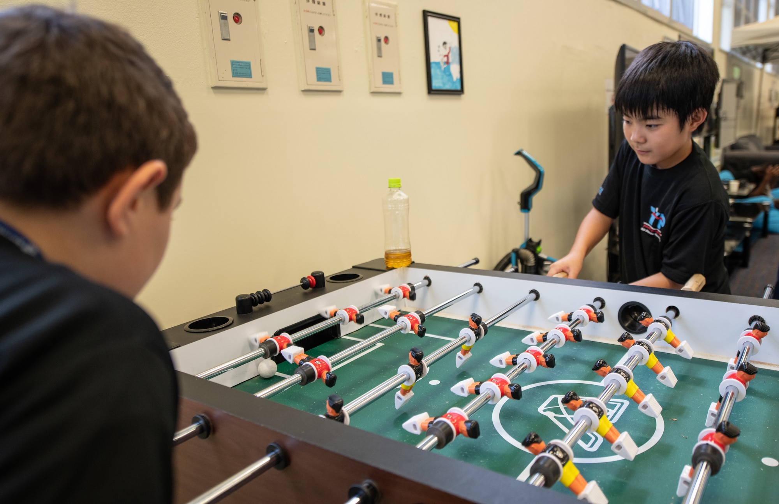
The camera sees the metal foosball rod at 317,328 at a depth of 1.2 m.
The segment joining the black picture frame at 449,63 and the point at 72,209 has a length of 1.6 m.
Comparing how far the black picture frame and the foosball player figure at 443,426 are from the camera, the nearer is the foosball player figure.
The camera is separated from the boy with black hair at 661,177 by 1.4 m.
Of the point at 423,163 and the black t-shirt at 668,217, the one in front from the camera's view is the black t-shirt at 668,217.
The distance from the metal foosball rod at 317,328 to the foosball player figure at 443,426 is 0.4 m.
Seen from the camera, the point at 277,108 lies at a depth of 1.5 m.
